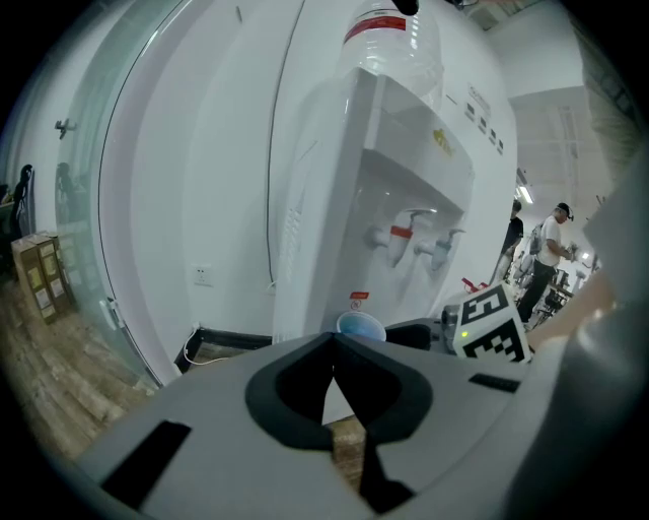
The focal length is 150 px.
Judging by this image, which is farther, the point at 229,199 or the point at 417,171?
the point at 229,199

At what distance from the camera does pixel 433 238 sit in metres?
0.248

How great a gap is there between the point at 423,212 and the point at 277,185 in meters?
0.408

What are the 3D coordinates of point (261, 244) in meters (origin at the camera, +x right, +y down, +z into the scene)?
(-0.215, -0.051, 0.486)

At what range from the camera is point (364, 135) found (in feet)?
0.407

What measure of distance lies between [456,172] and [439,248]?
0.127m

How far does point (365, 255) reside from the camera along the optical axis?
21.0 cm

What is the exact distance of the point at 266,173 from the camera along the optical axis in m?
0.418

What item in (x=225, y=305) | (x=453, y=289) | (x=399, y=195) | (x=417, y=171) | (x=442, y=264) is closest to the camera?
(x=417, y=171)

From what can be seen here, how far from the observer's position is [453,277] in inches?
27.39

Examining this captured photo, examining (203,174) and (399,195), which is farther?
(203,174)

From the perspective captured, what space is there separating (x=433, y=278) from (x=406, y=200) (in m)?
0.209

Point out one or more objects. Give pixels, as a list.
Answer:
- cup (360, 326)

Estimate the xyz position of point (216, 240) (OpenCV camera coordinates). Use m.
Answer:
(-0.370, -0.066, 0.454)

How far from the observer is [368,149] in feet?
0.416

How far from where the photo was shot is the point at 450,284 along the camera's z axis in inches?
27.70

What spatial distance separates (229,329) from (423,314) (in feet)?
2.419

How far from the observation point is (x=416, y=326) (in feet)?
0.662
